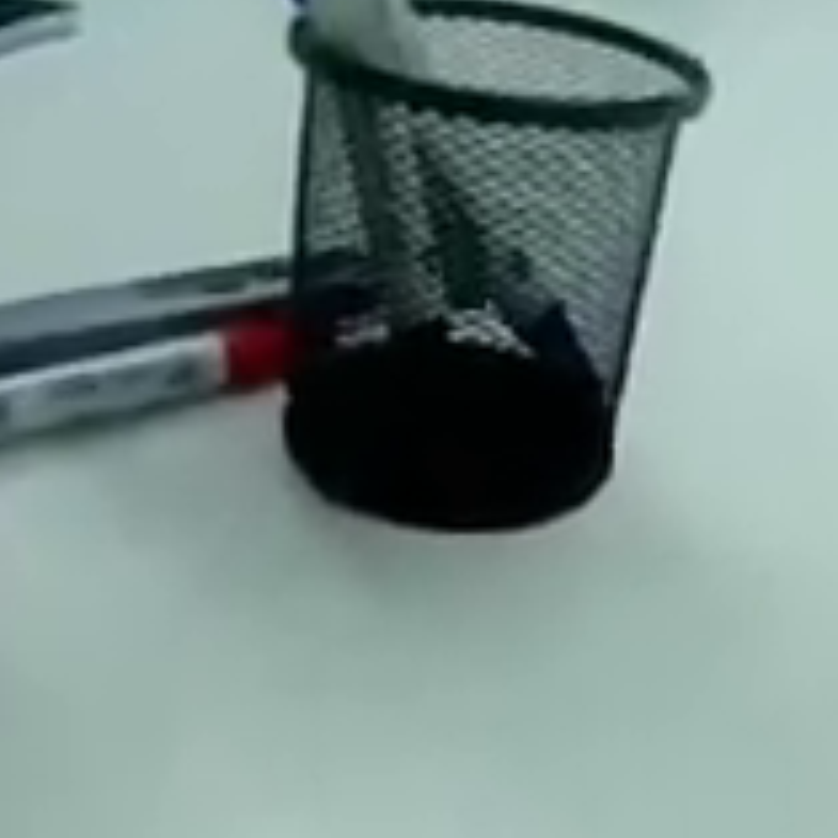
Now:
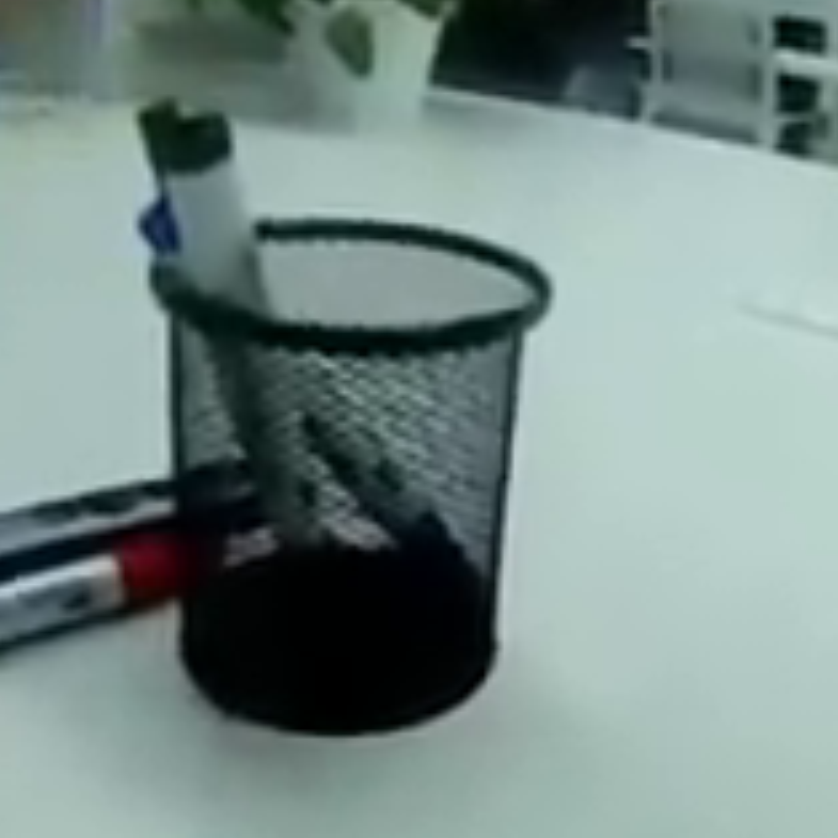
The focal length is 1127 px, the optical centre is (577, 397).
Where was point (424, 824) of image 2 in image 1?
[528, 632]
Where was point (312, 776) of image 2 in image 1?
[411, 573]
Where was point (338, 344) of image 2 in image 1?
[488, 112]
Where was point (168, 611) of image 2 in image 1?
[273, 393]
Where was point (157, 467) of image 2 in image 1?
[273, 244]
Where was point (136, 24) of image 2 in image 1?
out of view
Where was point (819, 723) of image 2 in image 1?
out of view
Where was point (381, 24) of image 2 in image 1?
out of view
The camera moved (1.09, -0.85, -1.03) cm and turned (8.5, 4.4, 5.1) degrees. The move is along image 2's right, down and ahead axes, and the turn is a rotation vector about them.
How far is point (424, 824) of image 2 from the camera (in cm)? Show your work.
Match in image 1: (528, 632)
Lens distortion: too large to triangulate
Depth ≈ 21.9 cm
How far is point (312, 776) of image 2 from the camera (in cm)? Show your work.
Match in image 1: (411, 573)
Lens distortion: too large to triangulate
Depth ≈ 22.8 cm
